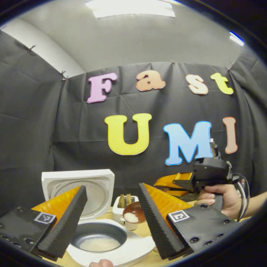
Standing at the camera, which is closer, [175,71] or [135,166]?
[135,166]

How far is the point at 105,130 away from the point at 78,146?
0.255 meters

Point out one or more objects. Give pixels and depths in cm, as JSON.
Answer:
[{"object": "raised lid", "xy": [98, 195], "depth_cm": 36.7}]

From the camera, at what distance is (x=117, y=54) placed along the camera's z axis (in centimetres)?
177.8

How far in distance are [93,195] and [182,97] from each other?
2.966ft

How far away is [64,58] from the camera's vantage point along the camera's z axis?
54.92 inches

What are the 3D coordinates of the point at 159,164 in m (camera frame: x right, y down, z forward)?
(0.177, 0.235, 0.761)

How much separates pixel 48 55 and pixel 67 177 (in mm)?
1869

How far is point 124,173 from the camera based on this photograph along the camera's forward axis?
30.41 inches

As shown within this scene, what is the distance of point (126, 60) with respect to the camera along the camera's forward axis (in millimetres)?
1990

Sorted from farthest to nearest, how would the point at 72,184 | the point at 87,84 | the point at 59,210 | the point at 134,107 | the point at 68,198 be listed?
the point at 87,84
the point at 134,107
the point at 72,184
the point at 68,198
the point at 59,210

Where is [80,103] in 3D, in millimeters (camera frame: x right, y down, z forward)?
(-463, -305, 937)

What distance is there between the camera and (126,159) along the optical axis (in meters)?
0.792

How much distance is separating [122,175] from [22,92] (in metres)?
1.019

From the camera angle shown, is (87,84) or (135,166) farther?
(87,84)

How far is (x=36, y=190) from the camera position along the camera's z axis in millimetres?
553

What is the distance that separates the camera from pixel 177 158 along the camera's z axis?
0.749 m

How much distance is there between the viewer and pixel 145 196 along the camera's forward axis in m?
0.119
